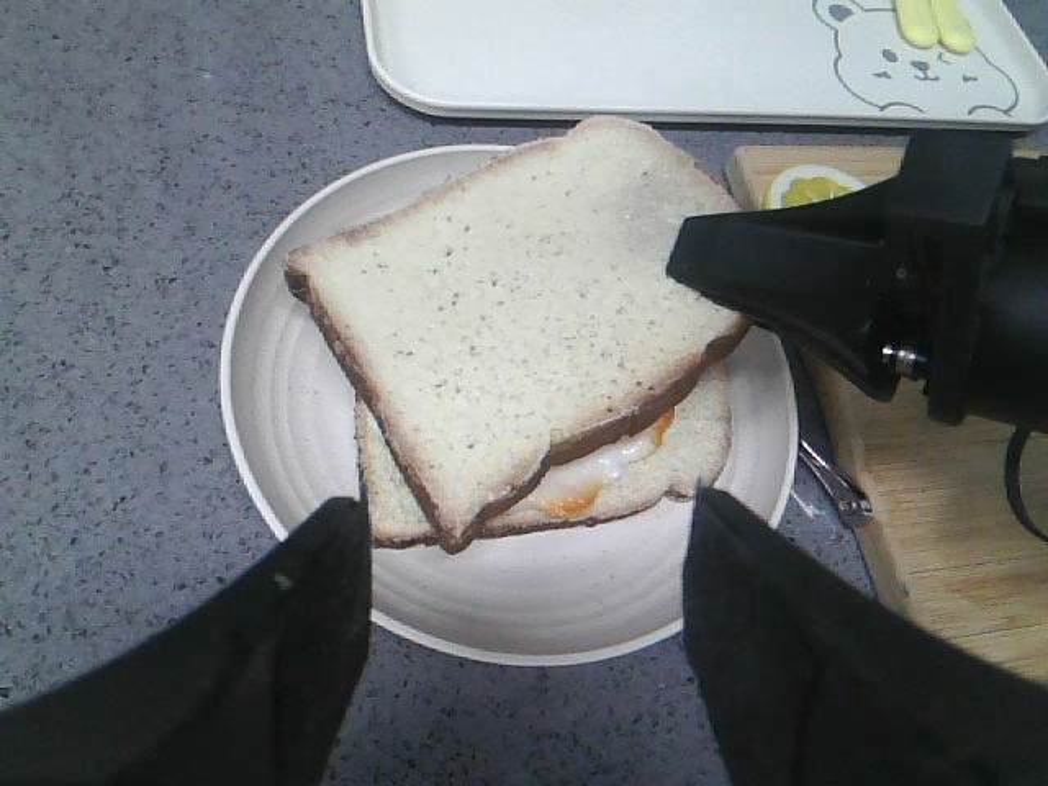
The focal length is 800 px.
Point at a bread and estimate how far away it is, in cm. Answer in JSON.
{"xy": [511, 328], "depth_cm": 25.8}
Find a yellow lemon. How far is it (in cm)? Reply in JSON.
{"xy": [806, 184], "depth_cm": 36.2}
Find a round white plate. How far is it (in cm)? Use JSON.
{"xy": [587, 593], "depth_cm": 26.2}
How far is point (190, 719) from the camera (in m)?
0.065
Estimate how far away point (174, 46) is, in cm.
35.7
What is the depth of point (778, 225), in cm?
24.2
